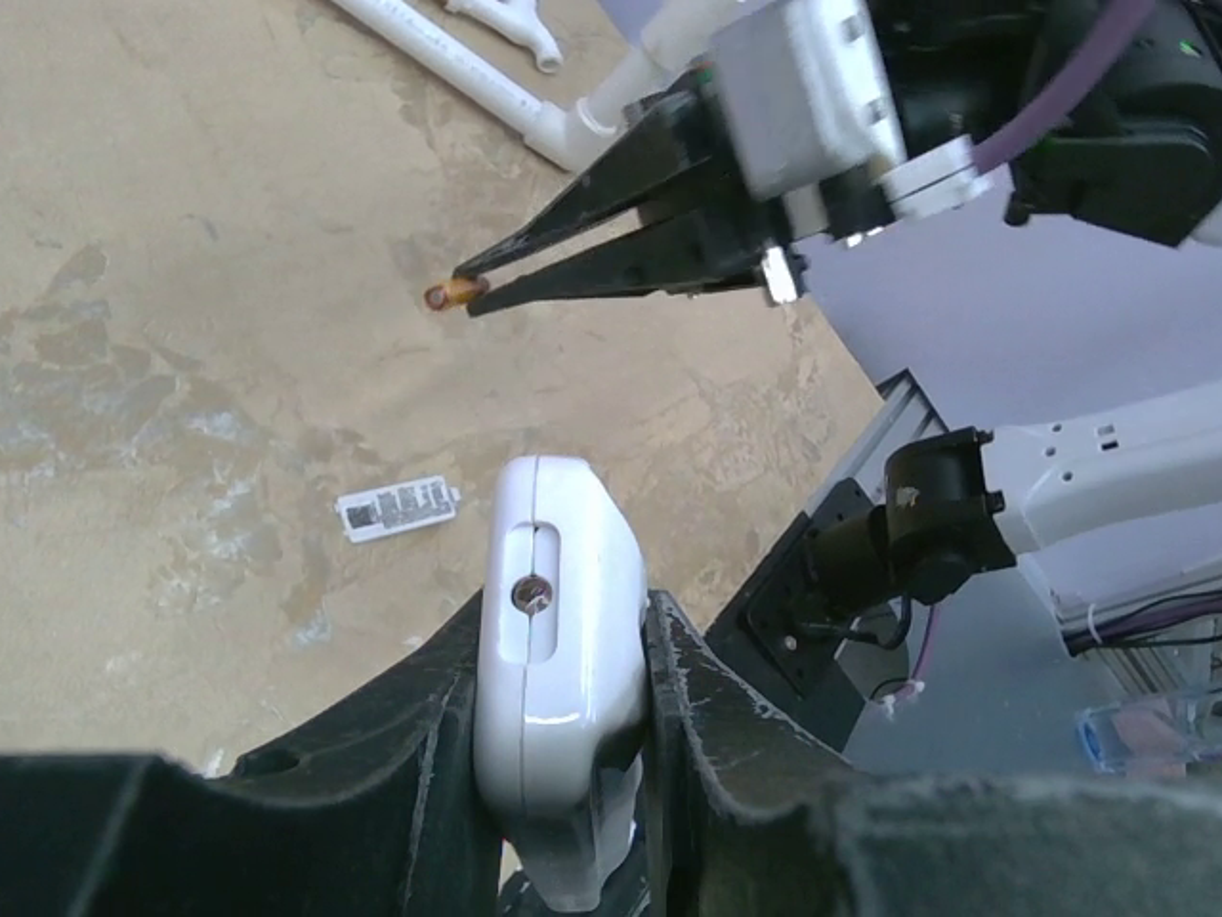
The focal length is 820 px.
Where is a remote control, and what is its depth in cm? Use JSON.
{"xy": [560, 631], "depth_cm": 9.8}
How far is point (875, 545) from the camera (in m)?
0.530
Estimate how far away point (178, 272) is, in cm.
38.5
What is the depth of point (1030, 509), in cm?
44.9
